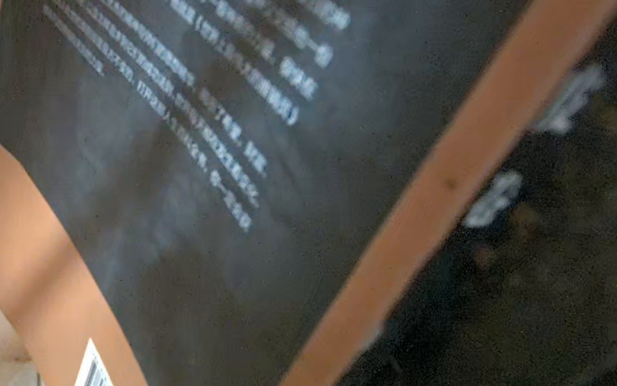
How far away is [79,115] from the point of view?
13.3cm

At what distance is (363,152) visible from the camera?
3.29 inches

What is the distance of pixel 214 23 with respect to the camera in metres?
0.097

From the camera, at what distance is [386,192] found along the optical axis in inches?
3.24

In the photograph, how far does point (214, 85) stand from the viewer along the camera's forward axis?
100mm

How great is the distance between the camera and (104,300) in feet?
0.452

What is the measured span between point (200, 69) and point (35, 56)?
6.5 cm

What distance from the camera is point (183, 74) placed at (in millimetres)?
106

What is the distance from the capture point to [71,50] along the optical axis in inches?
5.05

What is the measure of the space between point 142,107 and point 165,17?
0.070ft

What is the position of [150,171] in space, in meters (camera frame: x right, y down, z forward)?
(-0.037, -0.005, 0.119)

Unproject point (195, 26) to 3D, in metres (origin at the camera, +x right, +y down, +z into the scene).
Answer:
(-0.022, -0.031, 0.101)

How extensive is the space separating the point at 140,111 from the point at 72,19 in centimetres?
3.2

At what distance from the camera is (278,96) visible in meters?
0.091

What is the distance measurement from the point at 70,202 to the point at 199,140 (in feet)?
0.198

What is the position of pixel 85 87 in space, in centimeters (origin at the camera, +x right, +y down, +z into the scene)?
(-5.9, -2.6, 12.9)
